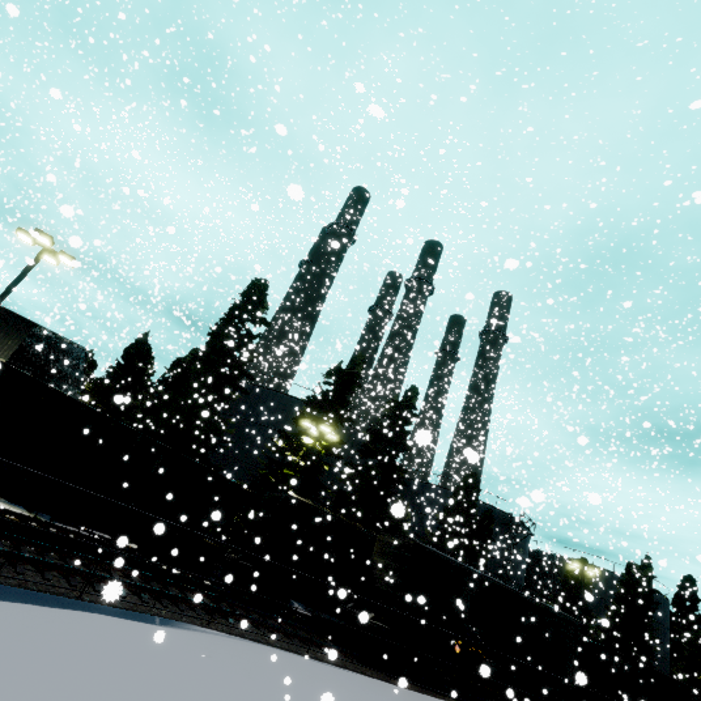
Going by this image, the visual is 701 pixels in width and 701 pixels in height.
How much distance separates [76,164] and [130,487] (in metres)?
11.4

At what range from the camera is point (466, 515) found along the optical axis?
3672 centimetres

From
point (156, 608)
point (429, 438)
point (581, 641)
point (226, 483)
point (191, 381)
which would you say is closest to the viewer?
point (429, 438)

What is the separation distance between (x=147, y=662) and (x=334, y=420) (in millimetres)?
21587

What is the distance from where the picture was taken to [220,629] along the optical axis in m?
12.6

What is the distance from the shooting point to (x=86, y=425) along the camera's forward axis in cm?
1443

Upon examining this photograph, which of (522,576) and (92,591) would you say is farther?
(522,576)

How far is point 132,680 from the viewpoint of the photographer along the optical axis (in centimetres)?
643

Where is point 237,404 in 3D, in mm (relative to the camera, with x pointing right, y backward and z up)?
(-9448, -34291, -4651)

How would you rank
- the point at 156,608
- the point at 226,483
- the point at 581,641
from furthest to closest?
the point at 581,641 → the point at 226,483 → the point at 156,608

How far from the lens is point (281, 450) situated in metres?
27.0

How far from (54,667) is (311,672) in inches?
317

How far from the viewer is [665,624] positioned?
158 feet

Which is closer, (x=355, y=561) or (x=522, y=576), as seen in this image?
(x=355, y=561)

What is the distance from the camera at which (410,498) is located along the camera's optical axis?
43072mm

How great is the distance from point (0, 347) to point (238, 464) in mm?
16998

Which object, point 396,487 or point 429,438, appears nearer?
point 429,438

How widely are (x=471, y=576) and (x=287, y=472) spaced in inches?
485

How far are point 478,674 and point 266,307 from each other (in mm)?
24826

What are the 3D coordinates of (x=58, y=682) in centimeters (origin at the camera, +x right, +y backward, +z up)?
(-393, -546, -447)

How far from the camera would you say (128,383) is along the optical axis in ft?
74.2

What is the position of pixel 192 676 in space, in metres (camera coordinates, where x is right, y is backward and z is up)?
(-2.94, -7.64, -6.08)

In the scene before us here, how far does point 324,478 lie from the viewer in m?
32.8
